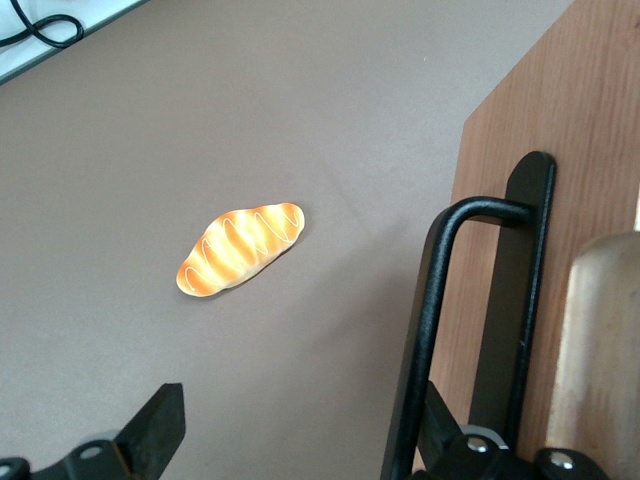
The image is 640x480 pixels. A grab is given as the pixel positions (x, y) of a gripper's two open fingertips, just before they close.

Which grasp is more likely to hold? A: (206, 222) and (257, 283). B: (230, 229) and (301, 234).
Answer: A

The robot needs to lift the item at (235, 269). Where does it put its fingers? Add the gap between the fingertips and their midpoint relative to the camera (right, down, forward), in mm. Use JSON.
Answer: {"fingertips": [[214, 211], [267, 279]], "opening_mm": 84, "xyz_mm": [-79, 0, 375]}

